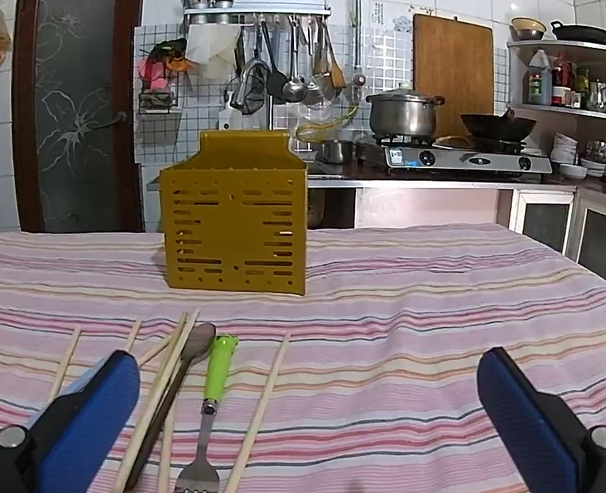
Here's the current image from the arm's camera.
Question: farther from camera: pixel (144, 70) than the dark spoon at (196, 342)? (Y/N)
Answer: Y

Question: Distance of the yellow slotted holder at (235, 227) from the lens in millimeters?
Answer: 415 mm

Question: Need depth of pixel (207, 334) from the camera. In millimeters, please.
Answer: 325 mm

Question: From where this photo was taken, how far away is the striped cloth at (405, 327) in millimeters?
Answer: 347 mm

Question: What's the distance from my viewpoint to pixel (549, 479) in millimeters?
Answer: 62 mm

